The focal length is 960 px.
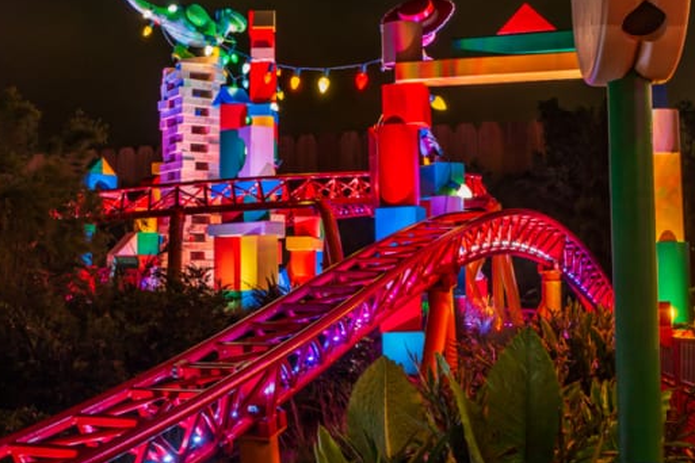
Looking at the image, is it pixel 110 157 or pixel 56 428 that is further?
pixel 110 157

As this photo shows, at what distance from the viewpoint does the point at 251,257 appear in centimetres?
2072

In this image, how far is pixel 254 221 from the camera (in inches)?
826

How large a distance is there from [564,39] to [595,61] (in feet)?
39.6

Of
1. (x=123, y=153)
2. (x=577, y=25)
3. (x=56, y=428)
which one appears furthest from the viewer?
(x=123, y=153)

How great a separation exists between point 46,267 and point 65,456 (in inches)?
246

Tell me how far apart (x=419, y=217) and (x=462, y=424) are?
36.3ft

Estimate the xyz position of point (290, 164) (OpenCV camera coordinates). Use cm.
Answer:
(-210, -247, 3520)

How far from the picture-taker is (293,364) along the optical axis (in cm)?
965

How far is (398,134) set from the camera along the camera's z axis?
599 inches

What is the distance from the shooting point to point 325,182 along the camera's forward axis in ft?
72.8

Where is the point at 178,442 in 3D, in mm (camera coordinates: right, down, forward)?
(-1579, 1960, 8951)

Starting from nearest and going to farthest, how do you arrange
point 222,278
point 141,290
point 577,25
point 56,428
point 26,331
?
point 577,25 → point 56,428 → point 26,331 → point 141,290 → point 222,278

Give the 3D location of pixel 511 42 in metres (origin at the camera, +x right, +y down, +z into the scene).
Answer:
(2.62, -3.03, 15.38)

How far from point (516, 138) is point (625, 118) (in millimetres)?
30611

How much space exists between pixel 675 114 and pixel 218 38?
10535 mm

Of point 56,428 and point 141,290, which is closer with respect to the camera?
point 56,428

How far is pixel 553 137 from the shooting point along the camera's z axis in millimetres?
31268

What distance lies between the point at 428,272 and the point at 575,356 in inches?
165

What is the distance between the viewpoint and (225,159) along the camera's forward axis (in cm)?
2204

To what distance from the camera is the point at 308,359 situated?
9.91 meters

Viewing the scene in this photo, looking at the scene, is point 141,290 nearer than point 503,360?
No

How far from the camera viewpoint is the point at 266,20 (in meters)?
20.9
